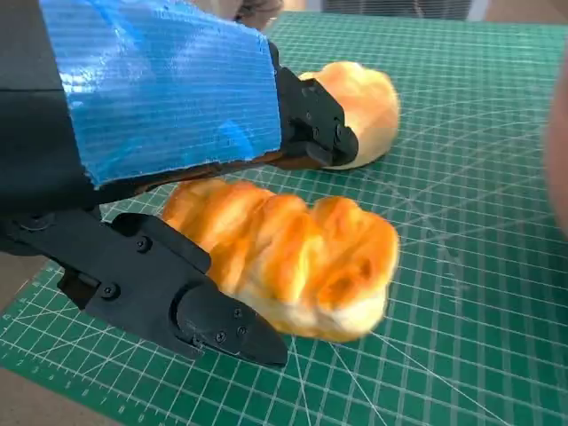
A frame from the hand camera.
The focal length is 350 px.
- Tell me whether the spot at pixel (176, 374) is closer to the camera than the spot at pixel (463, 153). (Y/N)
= Y
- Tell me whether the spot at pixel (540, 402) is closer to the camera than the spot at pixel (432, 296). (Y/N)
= Y
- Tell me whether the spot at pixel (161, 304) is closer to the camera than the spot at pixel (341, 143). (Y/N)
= Y
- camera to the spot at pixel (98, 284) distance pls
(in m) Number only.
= 0.075
